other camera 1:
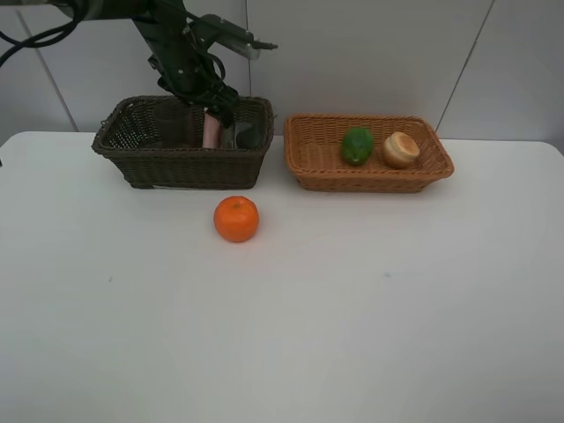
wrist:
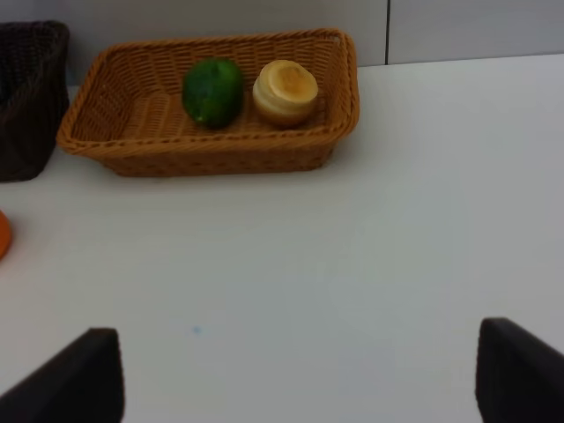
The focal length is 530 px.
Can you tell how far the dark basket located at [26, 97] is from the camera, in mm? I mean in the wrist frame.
527 millimeters
